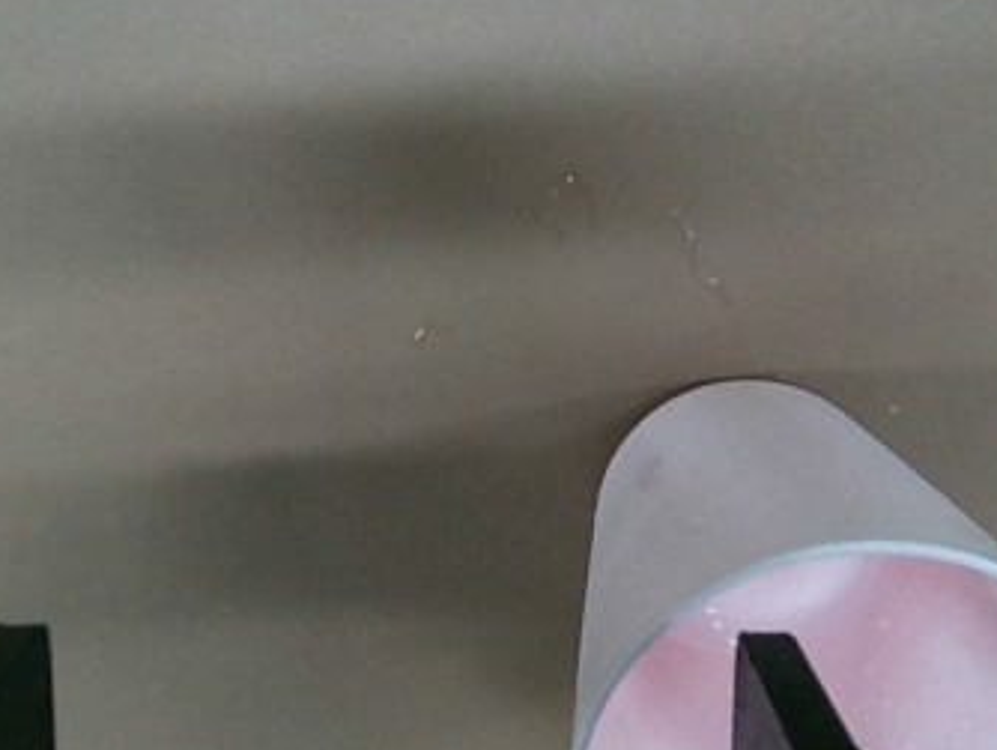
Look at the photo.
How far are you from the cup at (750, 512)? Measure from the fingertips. roughly 5.4 centimetres
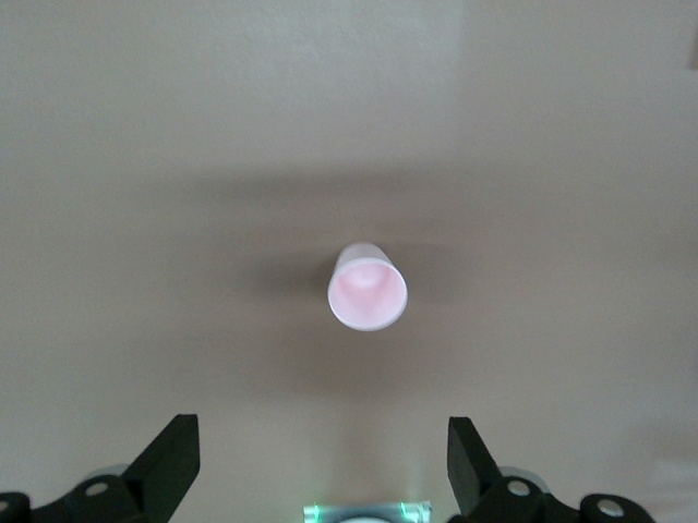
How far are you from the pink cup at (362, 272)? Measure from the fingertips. roughly 31.7 centimetres
